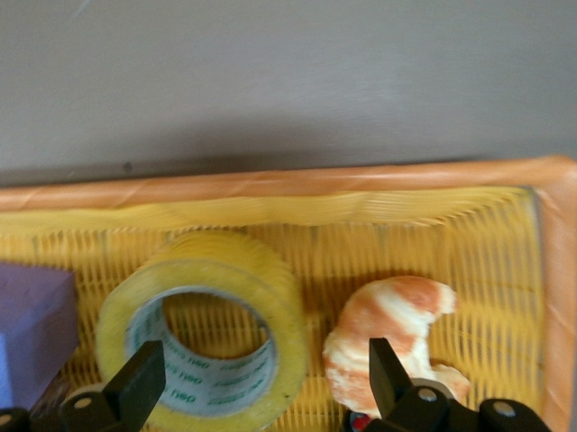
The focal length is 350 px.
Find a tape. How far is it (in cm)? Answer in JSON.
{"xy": [241, 393], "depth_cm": 20.8}
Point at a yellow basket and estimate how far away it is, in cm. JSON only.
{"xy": [485, 229], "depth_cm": 18.5}
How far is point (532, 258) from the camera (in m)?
0.167
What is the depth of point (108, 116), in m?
0.204
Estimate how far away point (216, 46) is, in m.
0.195
